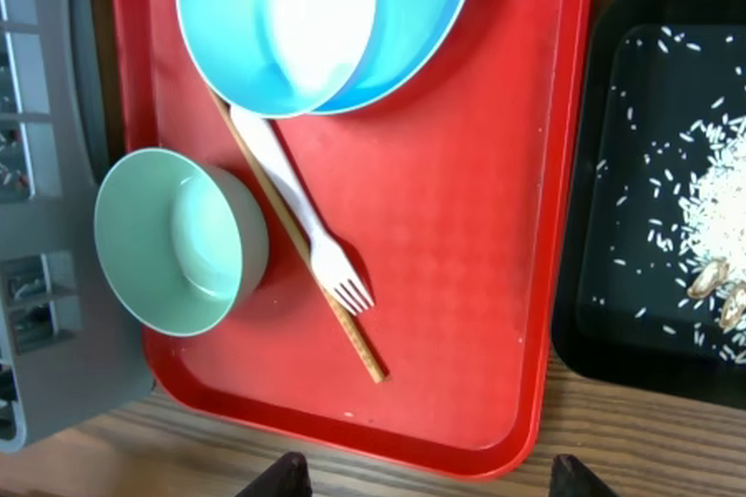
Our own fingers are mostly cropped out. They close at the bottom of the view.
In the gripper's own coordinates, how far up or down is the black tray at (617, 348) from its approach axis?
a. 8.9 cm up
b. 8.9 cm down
b
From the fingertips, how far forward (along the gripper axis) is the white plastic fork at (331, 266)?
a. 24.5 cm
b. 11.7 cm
a
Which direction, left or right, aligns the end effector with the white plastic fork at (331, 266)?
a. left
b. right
a
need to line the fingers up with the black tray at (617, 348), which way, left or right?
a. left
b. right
b
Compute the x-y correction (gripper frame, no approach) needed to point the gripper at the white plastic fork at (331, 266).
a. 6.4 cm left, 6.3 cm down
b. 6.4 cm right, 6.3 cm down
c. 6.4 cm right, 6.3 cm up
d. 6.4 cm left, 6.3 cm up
a
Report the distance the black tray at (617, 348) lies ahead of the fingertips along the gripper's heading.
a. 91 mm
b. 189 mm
b
